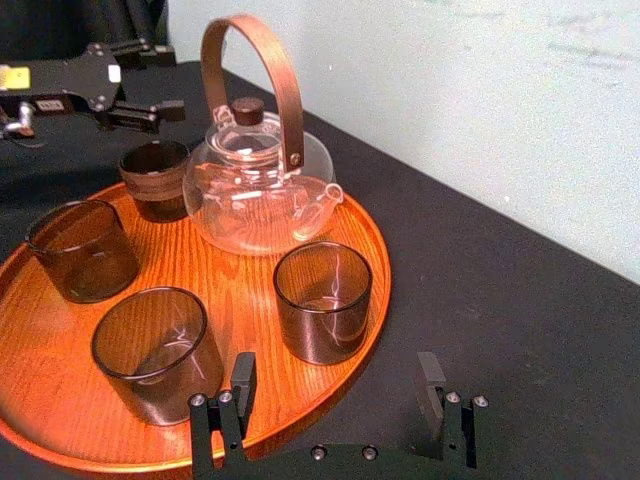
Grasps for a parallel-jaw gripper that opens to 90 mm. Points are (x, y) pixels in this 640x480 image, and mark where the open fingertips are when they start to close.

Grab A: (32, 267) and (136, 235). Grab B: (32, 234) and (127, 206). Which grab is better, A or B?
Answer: A

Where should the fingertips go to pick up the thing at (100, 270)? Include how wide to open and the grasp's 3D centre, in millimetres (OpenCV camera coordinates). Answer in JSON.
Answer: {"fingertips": [[27, 276], [139, 231]], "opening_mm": 88, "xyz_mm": [-195, 5, 324]}

